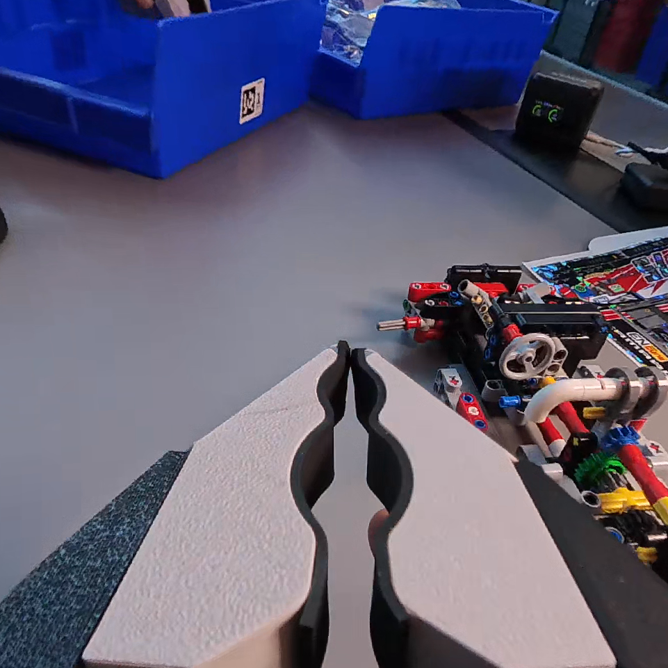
the blue bin at pixel (137,76) to the grey table at pixel (122,315) straight line: 42.3 cm
camera-to-blue bin at pixel (137,76) distance: 62.9 cm
nearer item, pixel (357,85) vs the grey table at pixel (122,315): The grey table at pixel (122,315)
camera depth of pixel (304,516): 8.1 cm
pixel (236,292) camera range: 33.0 cm
pixel (587,137) depth: 64.3 cm
camera-to-pixel (168,603) distance: 6.8 cm
